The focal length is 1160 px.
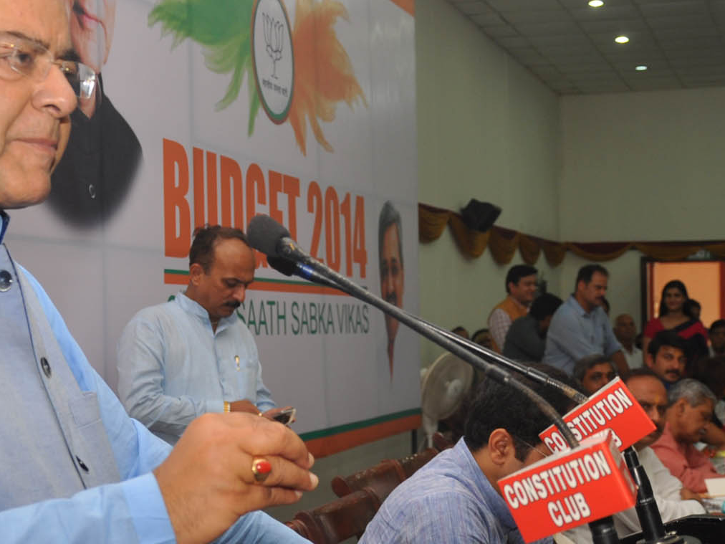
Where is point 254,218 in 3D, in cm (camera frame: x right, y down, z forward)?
(-11, -6, 122)

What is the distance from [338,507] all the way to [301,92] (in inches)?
123

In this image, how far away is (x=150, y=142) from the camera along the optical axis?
3834 millimetres

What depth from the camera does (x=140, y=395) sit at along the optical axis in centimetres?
338

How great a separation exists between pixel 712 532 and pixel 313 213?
4.20 meters

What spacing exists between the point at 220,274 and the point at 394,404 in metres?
2.93

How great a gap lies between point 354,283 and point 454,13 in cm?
900

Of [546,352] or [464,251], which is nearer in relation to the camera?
[546,352]

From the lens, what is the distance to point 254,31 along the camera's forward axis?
480cm

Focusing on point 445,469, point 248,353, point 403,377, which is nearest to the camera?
point 445,469

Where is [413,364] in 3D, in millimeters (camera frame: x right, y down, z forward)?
(291, 542, 6772)

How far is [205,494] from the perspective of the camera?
794 millimetres

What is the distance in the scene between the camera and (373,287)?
19.5ft

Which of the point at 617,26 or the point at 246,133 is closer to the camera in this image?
the point at 246,133

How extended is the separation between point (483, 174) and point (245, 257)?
22.9 ft

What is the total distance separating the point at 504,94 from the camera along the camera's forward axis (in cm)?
1124

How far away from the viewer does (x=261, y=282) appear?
4.76 metres

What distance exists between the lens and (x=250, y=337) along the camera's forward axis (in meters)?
3.99

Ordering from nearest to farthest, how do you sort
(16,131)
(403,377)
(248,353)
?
(16,131) → (248,353) → (403,377)

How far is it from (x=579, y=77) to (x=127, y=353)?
401 inches

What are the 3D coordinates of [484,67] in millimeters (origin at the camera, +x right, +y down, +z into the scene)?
(1075, -1818, 10597)

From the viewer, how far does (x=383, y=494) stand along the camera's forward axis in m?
2.97

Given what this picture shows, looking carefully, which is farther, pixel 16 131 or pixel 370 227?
pixel 370 227
